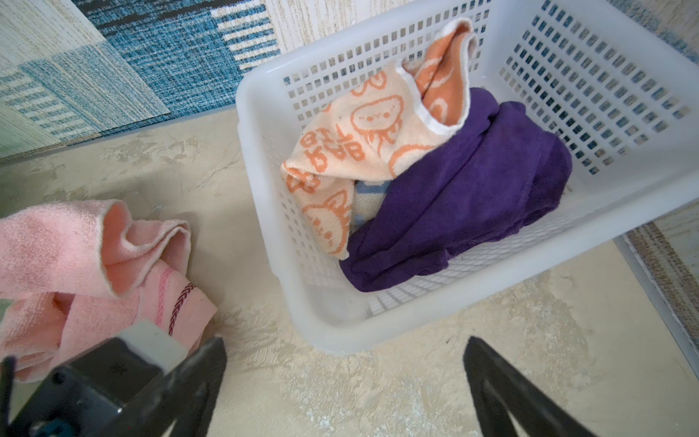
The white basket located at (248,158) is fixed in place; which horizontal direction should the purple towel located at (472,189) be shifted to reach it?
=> Left.
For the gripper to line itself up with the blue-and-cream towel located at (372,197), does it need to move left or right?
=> Right.
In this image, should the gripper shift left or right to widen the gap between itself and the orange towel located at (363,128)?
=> Left.
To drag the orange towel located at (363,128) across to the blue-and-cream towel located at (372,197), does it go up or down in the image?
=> Down.
